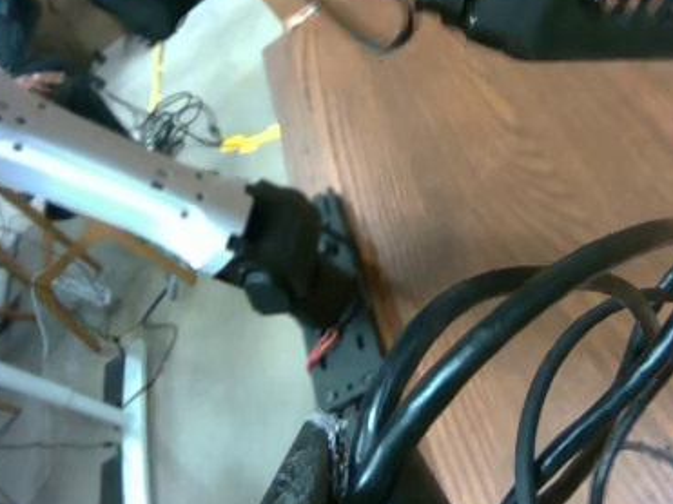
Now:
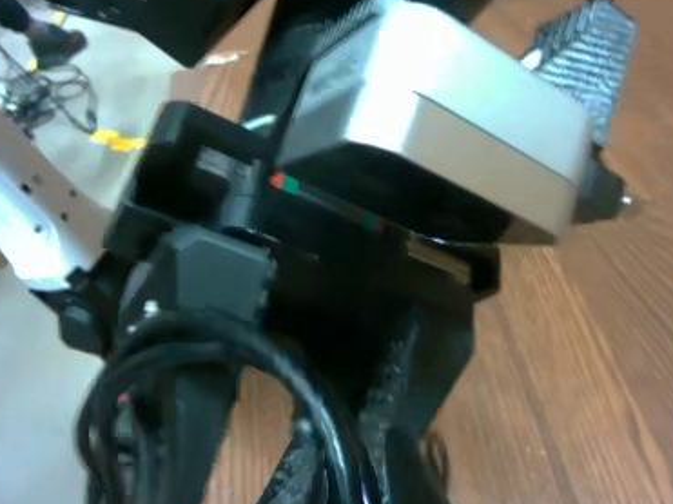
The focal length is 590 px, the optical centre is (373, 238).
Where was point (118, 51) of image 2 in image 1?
[215, 63]
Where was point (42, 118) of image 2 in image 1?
[176, 149]
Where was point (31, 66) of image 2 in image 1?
[151, 106]
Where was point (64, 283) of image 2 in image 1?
[229, 253]
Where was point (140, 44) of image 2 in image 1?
[230, 46]
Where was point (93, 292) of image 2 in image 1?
[258, 253]
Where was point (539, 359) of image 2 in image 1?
out of view
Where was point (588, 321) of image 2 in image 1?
out of view
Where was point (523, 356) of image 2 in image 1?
out of view
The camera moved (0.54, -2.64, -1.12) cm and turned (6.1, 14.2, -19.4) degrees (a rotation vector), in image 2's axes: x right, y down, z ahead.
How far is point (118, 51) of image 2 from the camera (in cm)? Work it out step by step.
Same point in image 1: (215, 63)
Lens distortion: small
Without the rotation = (215, 63) rotated by (-6.1, -14.2, 19.4) degrees = (118, 46)
Disparity in y = 46 - 51 = -5 px, too small to triangulate
Depth ≈ 310.7 cm
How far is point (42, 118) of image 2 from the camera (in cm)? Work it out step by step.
Same point in image 1: (176, 149)
Lens distortion: small
Without the rotation = (176, 149) rotated by (-6.1, -14.2, 19.4) degrees = (40, 113)
Disparity in y = 113 - 118 = -5 px, too small to triangulate
Depth ≈ 275.0 cm
